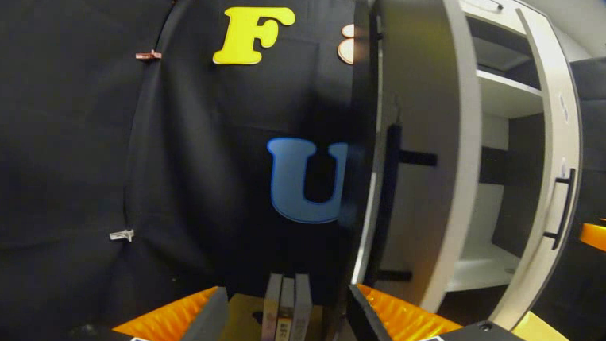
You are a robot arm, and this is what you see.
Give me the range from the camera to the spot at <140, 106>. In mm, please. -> 736
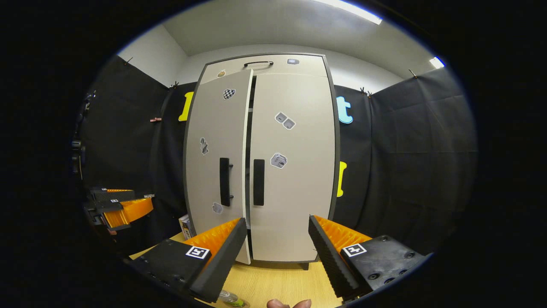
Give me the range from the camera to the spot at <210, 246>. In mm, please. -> 78
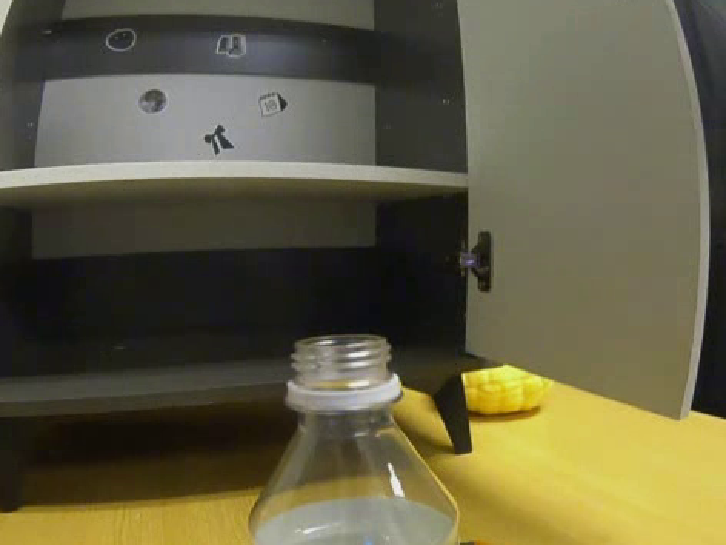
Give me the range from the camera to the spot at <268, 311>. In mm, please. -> 654
